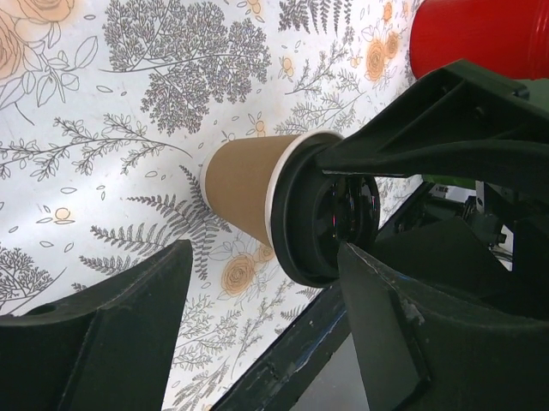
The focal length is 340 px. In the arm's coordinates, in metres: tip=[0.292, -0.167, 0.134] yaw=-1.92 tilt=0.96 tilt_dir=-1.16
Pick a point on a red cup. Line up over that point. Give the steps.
Red cup: at (500, 34)
Going straight down, the gripper lands at: (142, 202)
Gap right in the picture ≈ 0.375 m
Gap up in the picture ≈ 0.143 m
Picture right, in the arm's axes = (cos(yaw), sin(yaw)) = (cos(-1.92), sin(-1.92)) = (-0.342, -0.940)
Picture up, in the arm's axes = (-sin(yaw), cos(yaw)) = (0.940, -0.342)
Move = gap right × picture right + gap up × picture up = 0.375 × (-0.342, -0.940) + 0.143 × (0.940, -0.342) = (0.006, -0.401) m
Target = tip + move = (0.292, -0.167) + (0.006, -0.401) = (0.298, -0.568) m
Length of the move = √(0.006² + (-0.401)²) = 0.401 m
Already lined up (within 0.02 m)? 0.401 ≥ 0.02, so no
